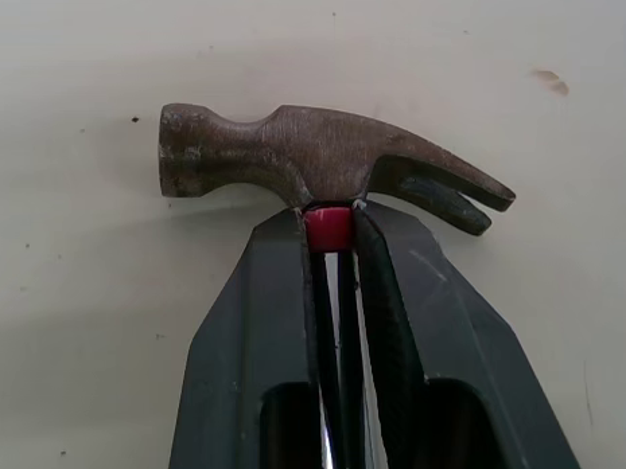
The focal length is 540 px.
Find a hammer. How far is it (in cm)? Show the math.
Location: (306, 152)
Edge pixels: (159, 142), (503, 184)
Size in pixels = √((503 - 159)² + (184 - 142)²) = 347 px
Real size ≈ 6.8 cm
Distance from the camera = focal length · real size / size in pixels = 540 · 6.8 / 347 = 10.6 cm
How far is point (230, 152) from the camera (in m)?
0.102
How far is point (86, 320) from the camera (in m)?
0.096
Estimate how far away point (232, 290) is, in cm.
7.5
